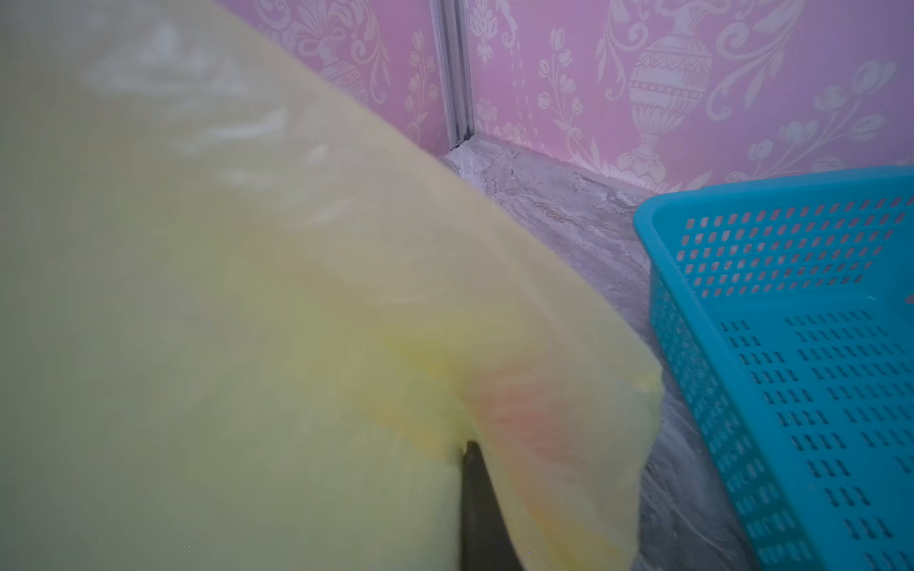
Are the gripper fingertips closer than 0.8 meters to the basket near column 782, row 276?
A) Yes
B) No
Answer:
A
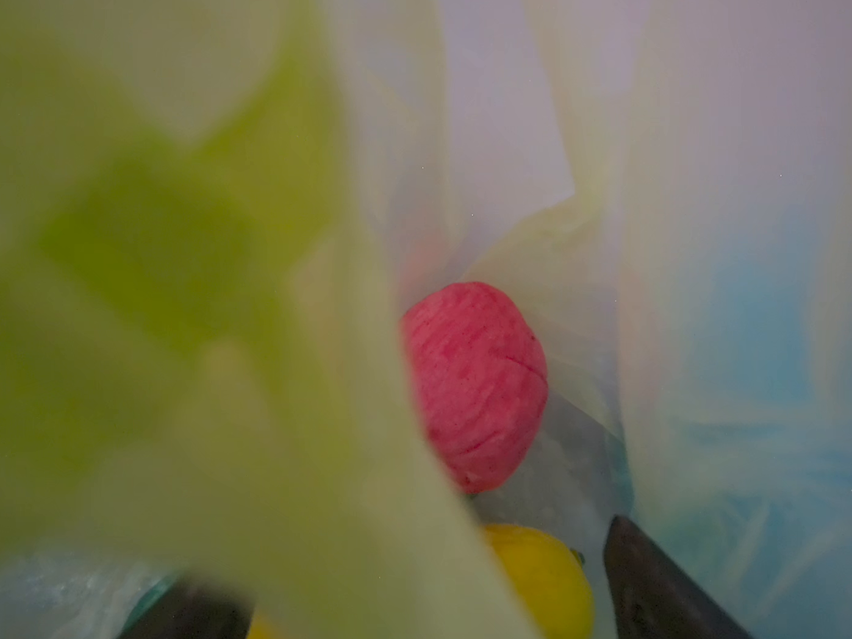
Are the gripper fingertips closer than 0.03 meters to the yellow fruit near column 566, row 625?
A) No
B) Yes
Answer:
A
